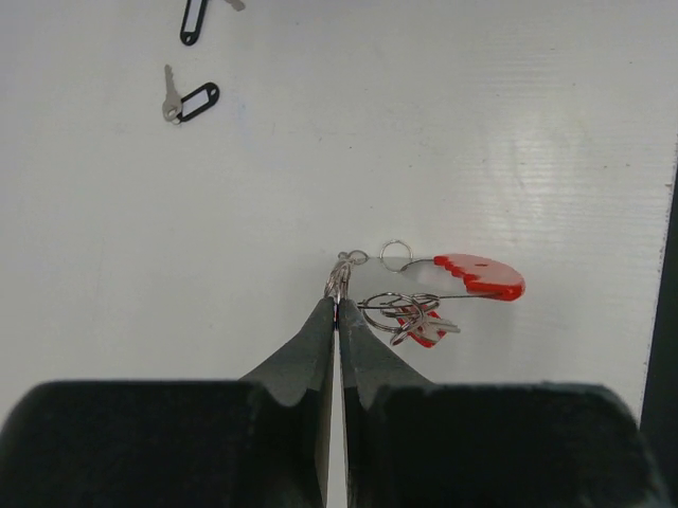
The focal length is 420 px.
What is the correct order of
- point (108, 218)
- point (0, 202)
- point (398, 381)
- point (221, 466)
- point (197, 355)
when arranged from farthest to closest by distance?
point (0, 202) > point (108, 218) > point (197, 355) > point (398, 381) > point (221, 466)

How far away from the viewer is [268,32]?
1.103 ft

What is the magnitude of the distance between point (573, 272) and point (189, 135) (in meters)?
0.319

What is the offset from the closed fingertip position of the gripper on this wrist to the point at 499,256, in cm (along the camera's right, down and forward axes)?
(10.2, -2.0, 11.4)

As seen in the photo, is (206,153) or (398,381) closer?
(398,381)

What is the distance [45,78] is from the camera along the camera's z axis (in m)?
0.441

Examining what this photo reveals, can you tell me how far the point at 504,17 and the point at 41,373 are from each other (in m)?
0.523

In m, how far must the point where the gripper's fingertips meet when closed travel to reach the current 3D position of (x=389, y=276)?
0.146

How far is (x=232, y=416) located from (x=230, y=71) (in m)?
0.370

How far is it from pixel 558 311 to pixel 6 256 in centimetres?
54.3

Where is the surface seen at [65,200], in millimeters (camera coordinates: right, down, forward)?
(-283, -62, 421)

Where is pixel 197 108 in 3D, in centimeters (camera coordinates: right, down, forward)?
(-12.5, -13.2, 35.9)

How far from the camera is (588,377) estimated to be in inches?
9.56

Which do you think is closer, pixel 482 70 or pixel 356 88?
pixel 482 70

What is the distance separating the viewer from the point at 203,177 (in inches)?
13.97

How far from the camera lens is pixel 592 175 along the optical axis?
24.6cm

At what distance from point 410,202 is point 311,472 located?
0.242m

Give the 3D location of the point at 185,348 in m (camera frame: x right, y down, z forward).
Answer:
(-0.133, 0.076, 0.355)

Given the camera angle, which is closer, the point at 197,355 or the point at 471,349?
the point at 471,349

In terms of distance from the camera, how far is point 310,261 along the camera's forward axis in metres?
0.314

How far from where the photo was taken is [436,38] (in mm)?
284

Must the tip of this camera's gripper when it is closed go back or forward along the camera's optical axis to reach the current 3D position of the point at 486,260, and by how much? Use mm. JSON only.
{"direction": "forward", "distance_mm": 115}

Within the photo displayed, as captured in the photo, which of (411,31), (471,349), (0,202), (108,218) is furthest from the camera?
(0,202)

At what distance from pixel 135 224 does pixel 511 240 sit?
323 mm

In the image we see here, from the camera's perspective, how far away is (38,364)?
16.84 inches

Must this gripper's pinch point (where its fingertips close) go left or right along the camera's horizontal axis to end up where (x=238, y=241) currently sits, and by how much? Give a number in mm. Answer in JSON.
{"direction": "left", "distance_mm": 82}

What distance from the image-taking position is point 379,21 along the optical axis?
300 millimetres
